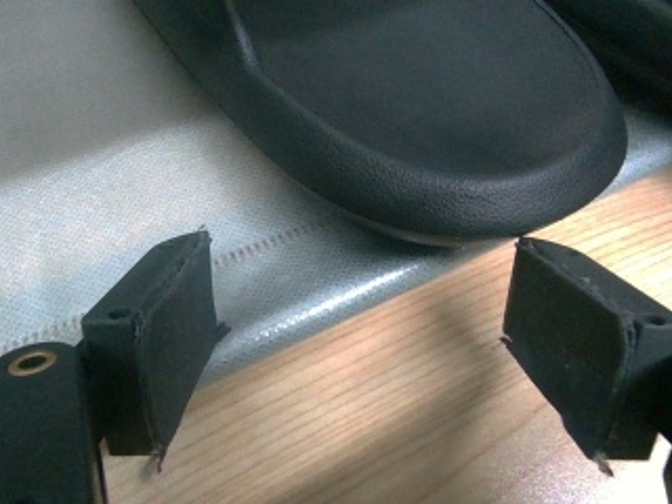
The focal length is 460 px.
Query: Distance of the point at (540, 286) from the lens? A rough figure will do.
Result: 9 cm
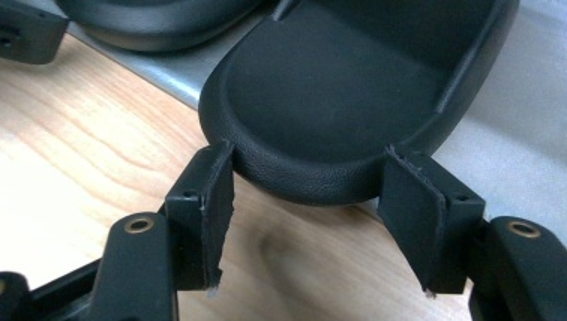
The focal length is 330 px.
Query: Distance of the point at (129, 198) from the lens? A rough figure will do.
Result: 13 cm
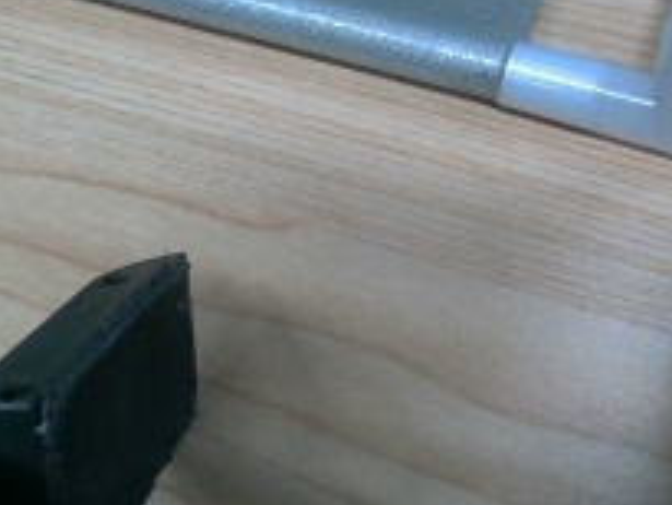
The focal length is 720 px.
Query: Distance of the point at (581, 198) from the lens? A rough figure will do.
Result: 12 cm
